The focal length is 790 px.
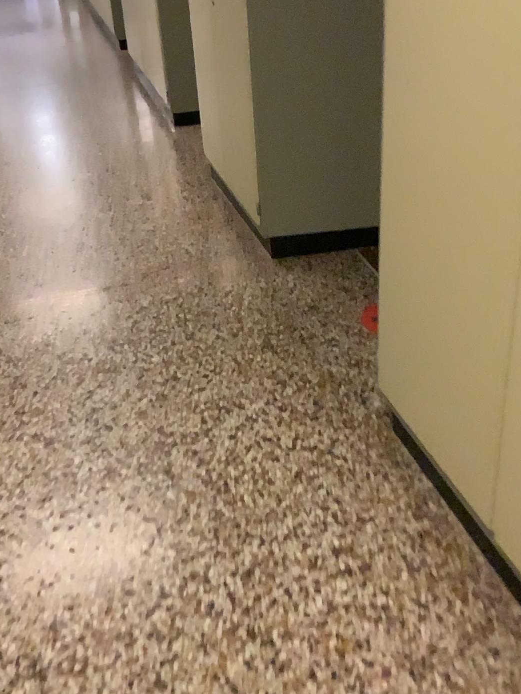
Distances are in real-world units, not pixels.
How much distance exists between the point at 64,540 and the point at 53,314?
4.27 ft

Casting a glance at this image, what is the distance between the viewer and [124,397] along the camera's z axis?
8.25 ft

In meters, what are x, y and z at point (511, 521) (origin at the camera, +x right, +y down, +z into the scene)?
(0.49, 0.34, 1.55)

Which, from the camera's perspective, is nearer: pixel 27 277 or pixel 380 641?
pixel 380 641

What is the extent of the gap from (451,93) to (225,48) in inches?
85.5

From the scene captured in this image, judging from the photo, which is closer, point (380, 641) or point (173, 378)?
point (380, 641)

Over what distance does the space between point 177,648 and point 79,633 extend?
221 millimetres

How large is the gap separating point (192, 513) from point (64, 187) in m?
2.95

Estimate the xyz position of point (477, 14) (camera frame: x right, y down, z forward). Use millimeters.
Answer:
(366, -560, 1347)

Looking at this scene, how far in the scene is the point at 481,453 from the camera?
161 centimetres

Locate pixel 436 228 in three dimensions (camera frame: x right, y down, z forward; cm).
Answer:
(37, -25, 165)

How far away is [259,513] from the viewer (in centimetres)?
199

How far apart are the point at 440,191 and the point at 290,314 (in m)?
1.35

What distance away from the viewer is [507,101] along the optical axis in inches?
51.1

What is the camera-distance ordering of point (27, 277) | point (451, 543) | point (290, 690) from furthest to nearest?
point (27, 277), point (451, 543), point (290, 690)

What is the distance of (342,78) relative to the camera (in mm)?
3065

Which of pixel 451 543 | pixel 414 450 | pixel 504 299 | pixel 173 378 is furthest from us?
pixel 173 378

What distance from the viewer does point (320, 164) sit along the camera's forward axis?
321 centimetres

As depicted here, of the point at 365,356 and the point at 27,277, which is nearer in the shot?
the point at 365,356

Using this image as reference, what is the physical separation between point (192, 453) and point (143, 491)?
19cm

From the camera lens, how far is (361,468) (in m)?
2.12

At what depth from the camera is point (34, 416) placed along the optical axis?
96.9 inches

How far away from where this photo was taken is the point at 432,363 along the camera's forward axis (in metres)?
1.78
